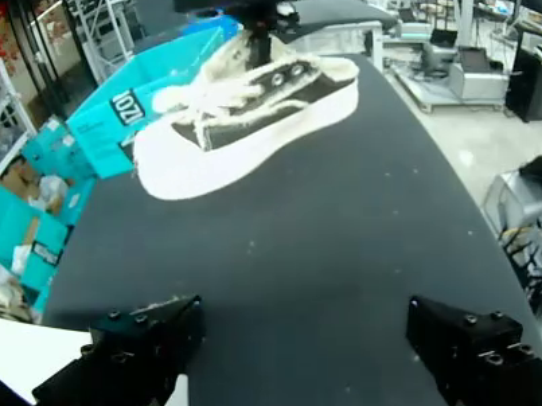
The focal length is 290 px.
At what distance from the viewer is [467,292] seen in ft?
0.78

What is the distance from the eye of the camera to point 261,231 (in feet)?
1.18

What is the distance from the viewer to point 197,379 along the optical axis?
24.6cm

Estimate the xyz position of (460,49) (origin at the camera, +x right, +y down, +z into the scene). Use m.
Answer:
(1.237, -1.052, 1.388)

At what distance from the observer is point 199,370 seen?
0.25 meters

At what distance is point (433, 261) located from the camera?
0.28m

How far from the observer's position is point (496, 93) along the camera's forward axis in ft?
4.74

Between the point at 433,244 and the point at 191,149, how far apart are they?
0.28 metres

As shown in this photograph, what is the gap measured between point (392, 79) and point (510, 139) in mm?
1097

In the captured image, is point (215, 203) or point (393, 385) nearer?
point (393, 385)

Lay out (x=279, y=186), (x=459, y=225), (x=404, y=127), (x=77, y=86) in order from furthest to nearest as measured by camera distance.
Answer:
(x=77, y=86), (x=404, y=127), (x=279, y=186), (x=459, y=225)

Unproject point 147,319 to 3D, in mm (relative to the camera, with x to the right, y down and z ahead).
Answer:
(-39, 35, 77)

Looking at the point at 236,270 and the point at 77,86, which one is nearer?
the point at 236,270

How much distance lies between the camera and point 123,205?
0.47 m

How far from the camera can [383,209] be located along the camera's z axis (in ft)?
1.12

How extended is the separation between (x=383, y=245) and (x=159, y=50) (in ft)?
2.60

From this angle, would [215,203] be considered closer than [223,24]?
Yes

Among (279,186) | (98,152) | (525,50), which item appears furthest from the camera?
(525,50)

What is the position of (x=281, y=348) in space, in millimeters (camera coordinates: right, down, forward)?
(8, 144, 255)

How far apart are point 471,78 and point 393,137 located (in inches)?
64.90

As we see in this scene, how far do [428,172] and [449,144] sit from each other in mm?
1360

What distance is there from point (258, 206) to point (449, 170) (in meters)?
0.29

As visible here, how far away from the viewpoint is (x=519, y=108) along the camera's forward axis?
140.2cm
